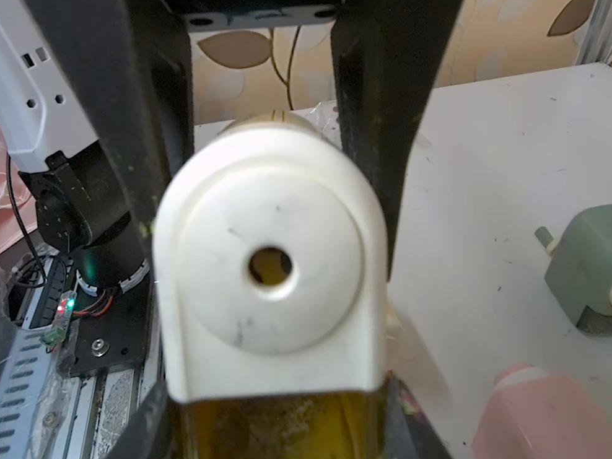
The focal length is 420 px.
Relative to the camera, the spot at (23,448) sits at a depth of 0.312 m.
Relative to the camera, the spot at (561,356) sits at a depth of 0.351 m.
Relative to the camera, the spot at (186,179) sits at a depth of 0.082 m.
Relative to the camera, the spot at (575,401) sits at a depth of 0.251 m.
